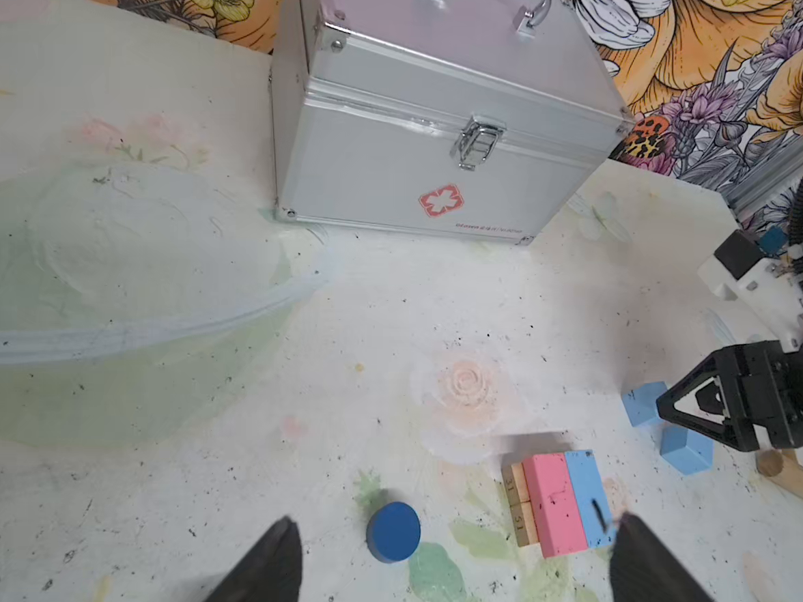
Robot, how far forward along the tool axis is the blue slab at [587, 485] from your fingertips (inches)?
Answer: 6.9in
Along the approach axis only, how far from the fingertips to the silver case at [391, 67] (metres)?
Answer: 0.239m
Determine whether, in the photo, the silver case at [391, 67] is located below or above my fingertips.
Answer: above
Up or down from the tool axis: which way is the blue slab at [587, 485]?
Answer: down
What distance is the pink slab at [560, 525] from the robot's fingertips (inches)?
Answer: 9.7in
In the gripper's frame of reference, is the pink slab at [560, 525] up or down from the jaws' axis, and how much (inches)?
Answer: down by 7.3in
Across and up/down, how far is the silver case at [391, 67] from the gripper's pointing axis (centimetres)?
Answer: left by 3.7cm, up by 7.3cm
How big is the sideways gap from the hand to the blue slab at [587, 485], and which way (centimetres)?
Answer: right by 9.6cm
